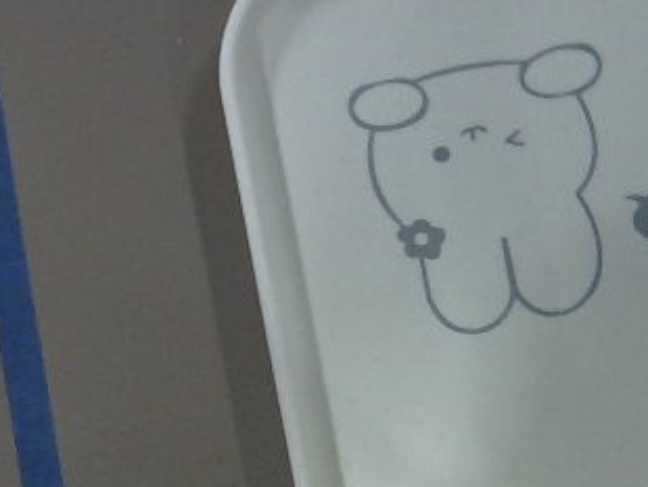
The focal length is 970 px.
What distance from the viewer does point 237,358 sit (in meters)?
0.228

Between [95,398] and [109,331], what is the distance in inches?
0.64

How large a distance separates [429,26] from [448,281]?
61mm

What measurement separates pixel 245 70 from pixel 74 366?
0.081 metres

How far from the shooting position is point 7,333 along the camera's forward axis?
22.4 cm

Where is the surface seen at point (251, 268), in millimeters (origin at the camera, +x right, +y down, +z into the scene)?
(-17, 6, 231)

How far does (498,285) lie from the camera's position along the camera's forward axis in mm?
234

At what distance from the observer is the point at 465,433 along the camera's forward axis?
0.753 feet

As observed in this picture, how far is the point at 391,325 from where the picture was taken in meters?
0.231

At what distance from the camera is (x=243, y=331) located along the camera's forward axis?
229 mm

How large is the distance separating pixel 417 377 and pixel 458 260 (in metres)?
0.029

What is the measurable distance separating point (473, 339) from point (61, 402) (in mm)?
98

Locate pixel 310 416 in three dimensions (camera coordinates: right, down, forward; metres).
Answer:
(-0.003, 0.040, 0.226)

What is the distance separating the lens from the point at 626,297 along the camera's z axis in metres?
0.236

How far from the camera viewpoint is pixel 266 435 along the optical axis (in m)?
0.227

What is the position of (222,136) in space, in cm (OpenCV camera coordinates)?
(-2.4, -2.6, 23.3)

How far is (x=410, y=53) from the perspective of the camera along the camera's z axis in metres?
0.237

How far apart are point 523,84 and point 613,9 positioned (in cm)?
2.8
